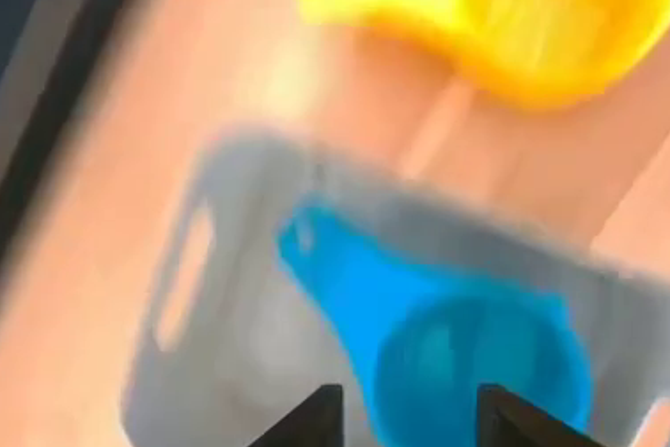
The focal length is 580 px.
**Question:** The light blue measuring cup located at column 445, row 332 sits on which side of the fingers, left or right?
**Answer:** right

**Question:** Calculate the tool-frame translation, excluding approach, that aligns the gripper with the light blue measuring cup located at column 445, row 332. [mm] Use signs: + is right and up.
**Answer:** 27, -34

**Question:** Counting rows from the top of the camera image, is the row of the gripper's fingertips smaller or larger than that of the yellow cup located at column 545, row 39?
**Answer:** larger

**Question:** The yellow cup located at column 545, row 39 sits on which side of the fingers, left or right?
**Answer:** right

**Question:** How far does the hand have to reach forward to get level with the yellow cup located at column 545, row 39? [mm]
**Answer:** 141

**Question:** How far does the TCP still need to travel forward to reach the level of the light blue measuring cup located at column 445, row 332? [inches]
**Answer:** 4.7

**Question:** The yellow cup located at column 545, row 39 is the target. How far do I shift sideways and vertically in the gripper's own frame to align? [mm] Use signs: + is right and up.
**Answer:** 62, 76

